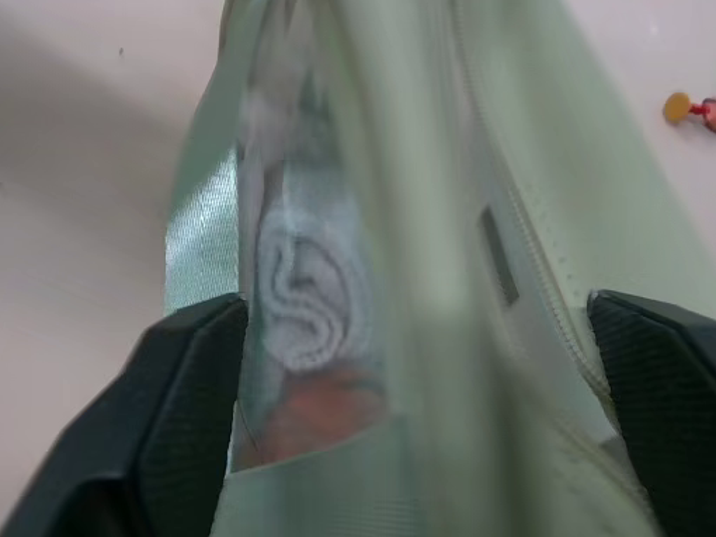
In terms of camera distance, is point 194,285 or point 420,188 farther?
point 194,285

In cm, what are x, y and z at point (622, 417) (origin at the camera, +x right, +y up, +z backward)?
(4.0, -2.3, -8.4)

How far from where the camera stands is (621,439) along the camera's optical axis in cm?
8.8

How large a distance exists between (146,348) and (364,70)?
5.9cm

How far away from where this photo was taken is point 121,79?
28.2 centimetres

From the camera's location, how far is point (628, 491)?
0.089 meters

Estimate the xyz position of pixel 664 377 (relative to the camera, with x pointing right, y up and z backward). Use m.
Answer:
(0.043, -0.016, -0.078)

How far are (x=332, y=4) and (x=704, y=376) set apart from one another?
0.086 metres

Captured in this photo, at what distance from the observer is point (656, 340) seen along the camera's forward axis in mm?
77

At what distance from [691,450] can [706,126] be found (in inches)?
18.23

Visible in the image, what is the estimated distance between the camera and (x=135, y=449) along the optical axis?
61mm

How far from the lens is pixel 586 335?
0.299 ft

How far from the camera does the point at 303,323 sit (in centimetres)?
14.3

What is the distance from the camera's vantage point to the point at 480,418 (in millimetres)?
90

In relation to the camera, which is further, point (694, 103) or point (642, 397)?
point (694, 103)

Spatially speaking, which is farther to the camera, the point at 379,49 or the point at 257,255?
the point at 257,255

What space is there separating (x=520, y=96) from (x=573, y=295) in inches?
2.23

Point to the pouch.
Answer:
[403,264]
